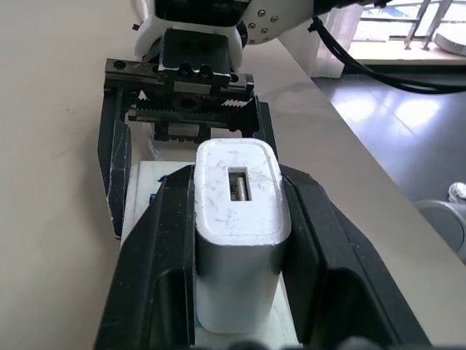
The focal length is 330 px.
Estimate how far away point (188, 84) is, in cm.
16.2
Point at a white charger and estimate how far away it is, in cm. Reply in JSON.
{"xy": [234, 234], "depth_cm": 7.3}
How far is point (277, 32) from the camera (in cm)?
25.0
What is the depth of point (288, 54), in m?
0.347
